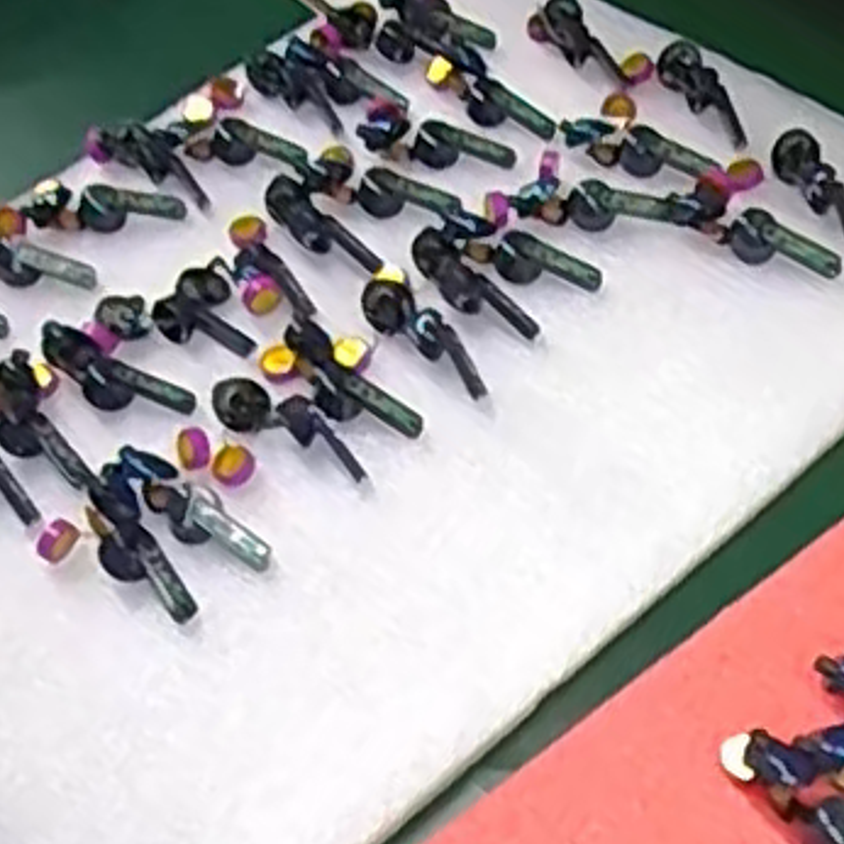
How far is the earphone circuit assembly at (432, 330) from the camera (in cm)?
40.7
